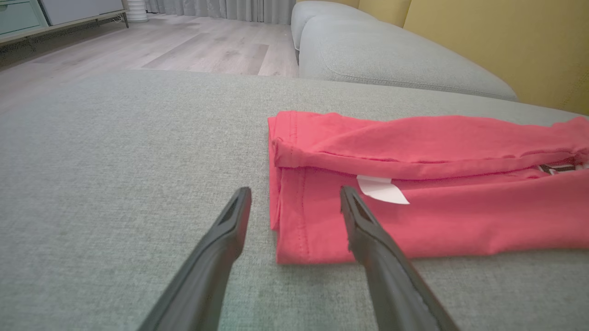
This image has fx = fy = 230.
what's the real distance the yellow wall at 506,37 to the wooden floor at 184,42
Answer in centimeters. roughly 214.5 cm
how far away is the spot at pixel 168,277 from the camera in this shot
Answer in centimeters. roughly 11.3 cm
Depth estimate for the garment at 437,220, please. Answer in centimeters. roughly 13.9 cm
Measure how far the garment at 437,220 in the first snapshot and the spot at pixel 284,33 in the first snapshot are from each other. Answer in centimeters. roughly 294.1 cm
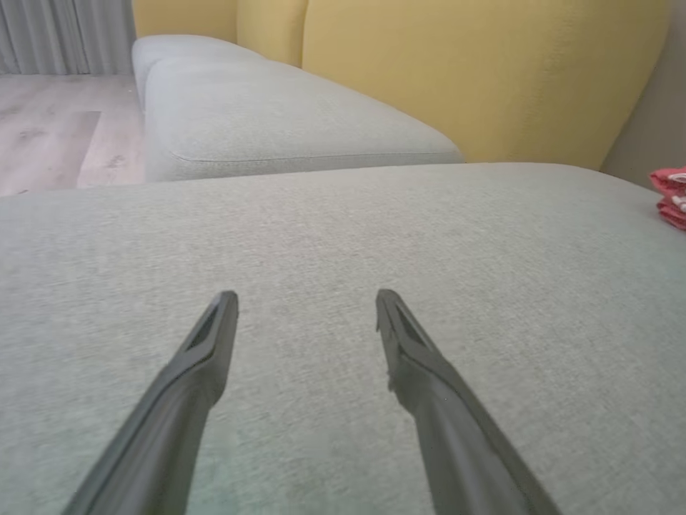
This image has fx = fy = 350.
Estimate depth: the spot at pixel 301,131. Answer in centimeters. roughly 56.6 cm
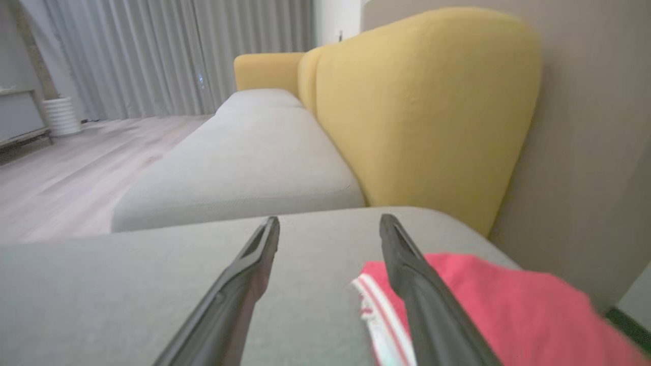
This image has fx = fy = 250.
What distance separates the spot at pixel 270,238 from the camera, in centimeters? roughly 9.5 cm
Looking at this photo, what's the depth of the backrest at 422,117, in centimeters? roughly 46.0 cm
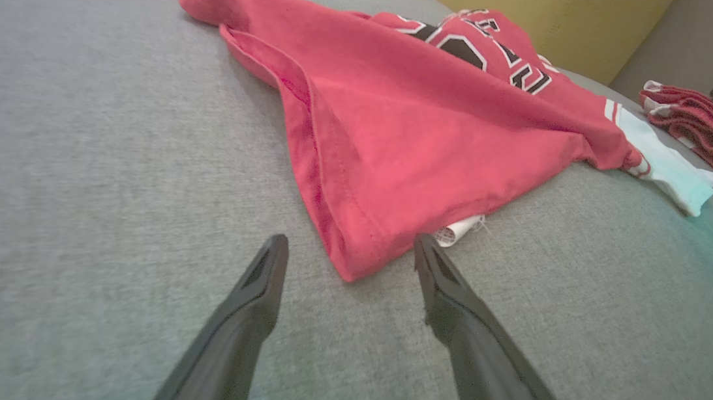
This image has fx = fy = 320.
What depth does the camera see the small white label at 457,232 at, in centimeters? roughly 14.4 cm
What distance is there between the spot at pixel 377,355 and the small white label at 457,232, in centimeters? roughly 6.5 cm
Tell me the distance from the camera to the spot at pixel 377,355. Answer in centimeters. roughly 10.8 cm
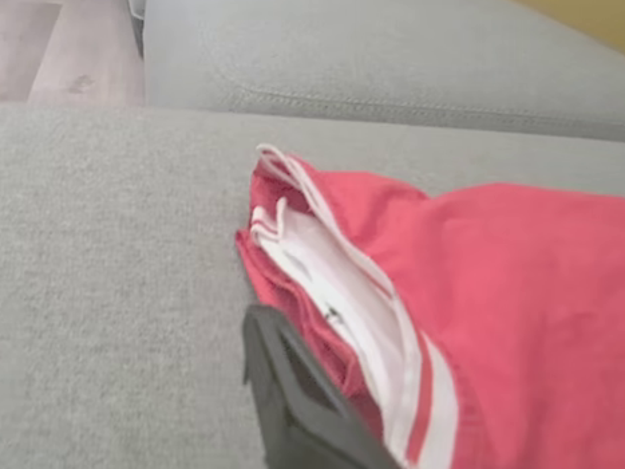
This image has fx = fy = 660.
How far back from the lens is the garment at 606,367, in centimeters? roughly 22.0 cm
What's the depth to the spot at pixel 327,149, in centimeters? roughly 39.4 cm
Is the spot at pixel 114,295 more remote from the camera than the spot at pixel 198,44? no
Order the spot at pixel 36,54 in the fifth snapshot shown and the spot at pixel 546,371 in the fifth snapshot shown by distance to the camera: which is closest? the spot at pixel 546,371 in the fifth snapshot shown
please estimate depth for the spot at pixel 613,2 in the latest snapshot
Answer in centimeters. roughly 106.9 cm
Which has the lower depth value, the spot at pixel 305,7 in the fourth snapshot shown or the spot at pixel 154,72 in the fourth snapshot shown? the spot at pixel 154,72 in the fourth snapshot shown
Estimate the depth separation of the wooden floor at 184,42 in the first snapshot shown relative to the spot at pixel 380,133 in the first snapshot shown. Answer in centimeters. roughly 172.1 cm
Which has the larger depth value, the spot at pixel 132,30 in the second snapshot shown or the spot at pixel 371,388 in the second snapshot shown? the spot at pixel 132,30 in the second snapshot shown
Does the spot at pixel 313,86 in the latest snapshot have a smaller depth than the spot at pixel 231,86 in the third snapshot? yes
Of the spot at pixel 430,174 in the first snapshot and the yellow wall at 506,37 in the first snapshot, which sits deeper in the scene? the yellow wall at 506,37 in the first snapshot
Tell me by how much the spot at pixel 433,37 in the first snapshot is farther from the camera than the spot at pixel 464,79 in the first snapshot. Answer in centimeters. roughly 49.4 cm
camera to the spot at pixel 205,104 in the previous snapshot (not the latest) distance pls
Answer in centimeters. roughly 16.8 cm
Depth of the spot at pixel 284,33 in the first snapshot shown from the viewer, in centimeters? roughly 255.4 cm
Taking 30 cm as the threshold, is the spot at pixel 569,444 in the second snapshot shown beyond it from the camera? no
